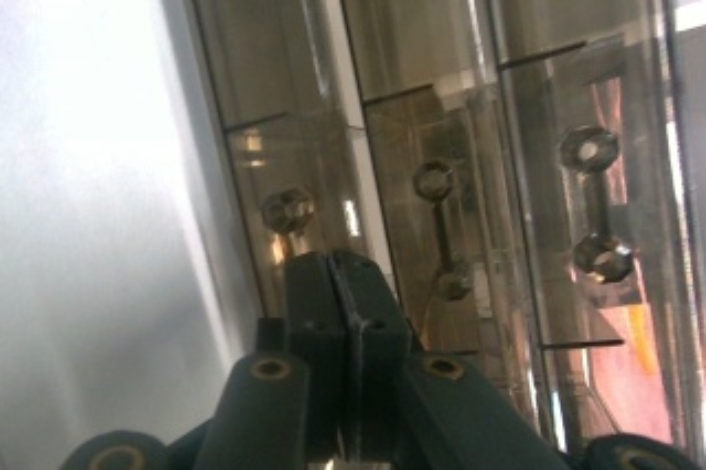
Input: in this photo, which way does the knob have to slide to end up at the box near (479, 166): right or left?
Output: right
Input: Looking at the gripper camera image, is the knob wider than 3 centimetres? Yes or no?
Output: no
